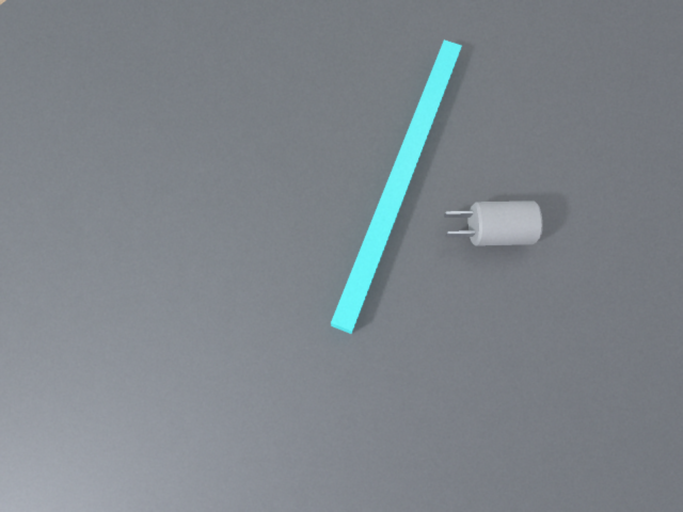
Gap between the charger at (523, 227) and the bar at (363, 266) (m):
0.027
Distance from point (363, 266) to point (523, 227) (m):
0.095
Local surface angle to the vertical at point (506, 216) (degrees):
90
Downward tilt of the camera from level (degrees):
73
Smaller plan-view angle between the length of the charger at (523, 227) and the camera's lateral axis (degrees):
1
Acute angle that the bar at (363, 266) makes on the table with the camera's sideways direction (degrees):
69
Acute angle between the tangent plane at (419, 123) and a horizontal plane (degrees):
0
